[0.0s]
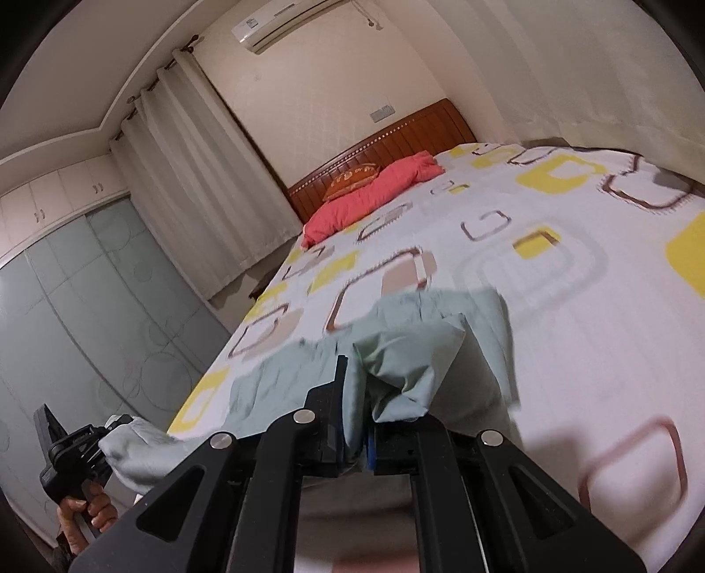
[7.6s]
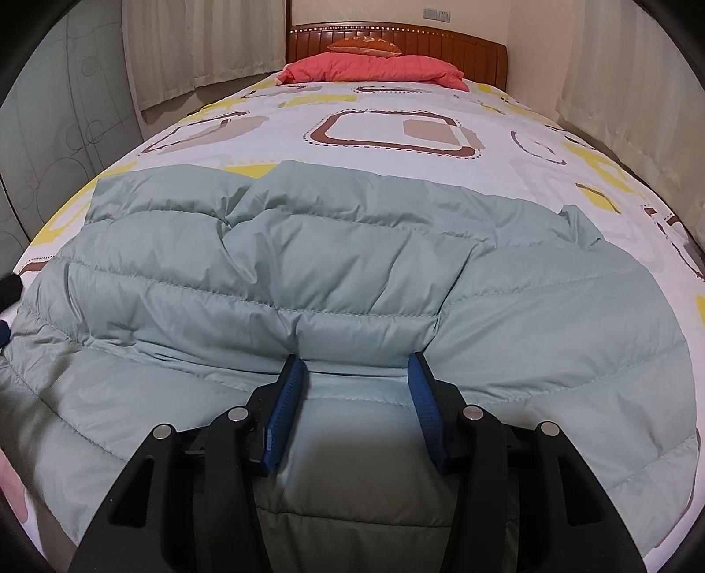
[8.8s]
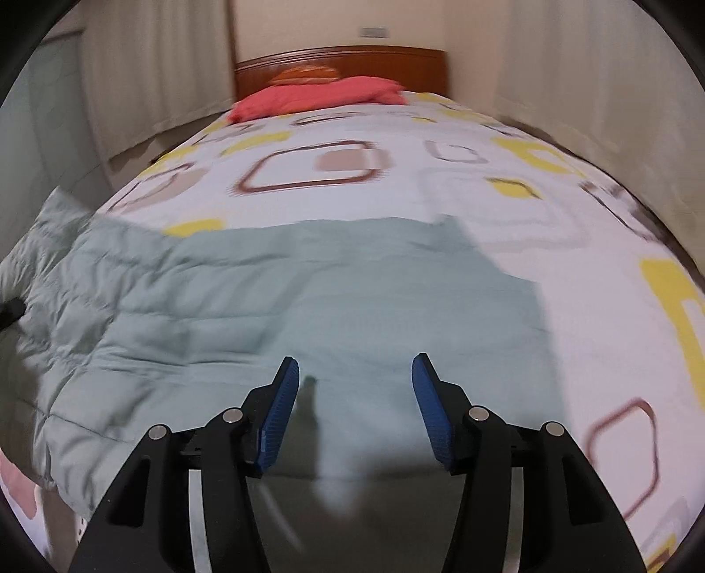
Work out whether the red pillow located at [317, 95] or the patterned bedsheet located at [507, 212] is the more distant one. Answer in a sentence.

Of the red pillow located at [317, 95] and the patterned bedsheet located at [507, 212], the one with the larger depth is the red pillow.

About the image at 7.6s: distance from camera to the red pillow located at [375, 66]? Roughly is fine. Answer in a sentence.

The camera sees the red pillow located at [375, 66] at a depth of 0.9 m.

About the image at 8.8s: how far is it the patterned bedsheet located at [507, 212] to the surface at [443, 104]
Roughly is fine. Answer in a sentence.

The actual distance between the patterned bedsheet located at [507, 212] and the surface at [443, 104] is close to 1.3 m.

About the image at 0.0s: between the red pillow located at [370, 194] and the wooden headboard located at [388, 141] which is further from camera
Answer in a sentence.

From the camera's viewpoint, the farther of the red pillow located at [370, 194] and the wooden headboard located at [388, 141] is the wooden headboard.

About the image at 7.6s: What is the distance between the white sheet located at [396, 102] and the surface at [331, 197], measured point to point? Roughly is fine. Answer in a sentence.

A straight line from the white sheet located at [396, 102] to the surface at [331, 197] would be 0.6 m long.

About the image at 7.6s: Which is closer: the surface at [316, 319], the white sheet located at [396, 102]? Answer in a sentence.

Out of the surface at [316, 319] and the white sheet located at [396, 102], closest to the camera is the surface at [316, 319].

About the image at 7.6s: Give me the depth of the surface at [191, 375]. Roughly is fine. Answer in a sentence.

The surface at [191, 375] is at a depth of 0.1 m.

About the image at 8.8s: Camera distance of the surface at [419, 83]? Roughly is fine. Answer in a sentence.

Seen from the camera, the surface at [419, 83] lies at a depth of 1.3 m.

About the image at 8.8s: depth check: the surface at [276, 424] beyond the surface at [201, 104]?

No.

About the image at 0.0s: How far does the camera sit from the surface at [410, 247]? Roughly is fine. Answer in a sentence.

The distance from the camera to the surface at [410, 247] comes out to 0.7 m.

